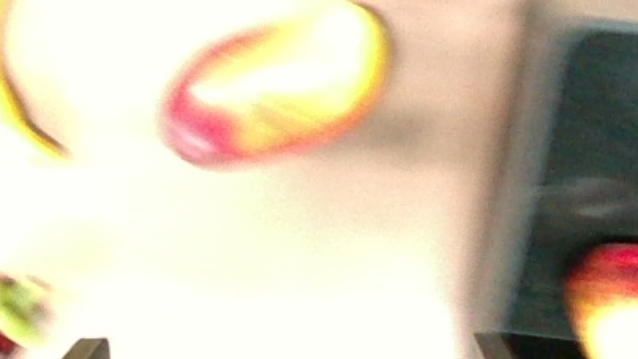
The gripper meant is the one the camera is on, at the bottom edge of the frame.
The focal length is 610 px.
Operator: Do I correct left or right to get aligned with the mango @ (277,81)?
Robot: left
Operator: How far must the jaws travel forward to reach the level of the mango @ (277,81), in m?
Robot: 0.128 m
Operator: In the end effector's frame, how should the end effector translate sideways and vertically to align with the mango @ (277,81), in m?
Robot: 0.016 m to the left, then 0.068 m up
